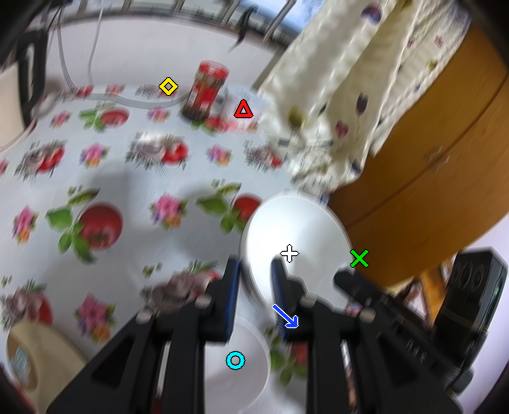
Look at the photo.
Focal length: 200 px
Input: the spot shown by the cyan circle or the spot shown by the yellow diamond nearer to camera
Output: the spot shown by the cyan circle
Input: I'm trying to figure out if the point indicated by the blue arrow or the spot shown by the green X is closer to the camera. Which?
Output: the point indicated by the blue arrow
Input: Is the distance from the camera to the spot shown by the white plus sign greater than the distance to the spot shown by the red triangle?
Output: no
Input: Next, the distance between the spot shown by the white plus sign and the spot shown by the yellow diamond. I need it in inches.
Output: 22.2in
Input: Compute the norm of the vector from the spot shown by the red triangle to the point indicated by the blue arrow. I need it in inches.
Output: 17.2in
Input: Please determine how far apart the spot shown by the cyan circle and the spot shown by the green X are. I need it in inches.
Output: 38.1in
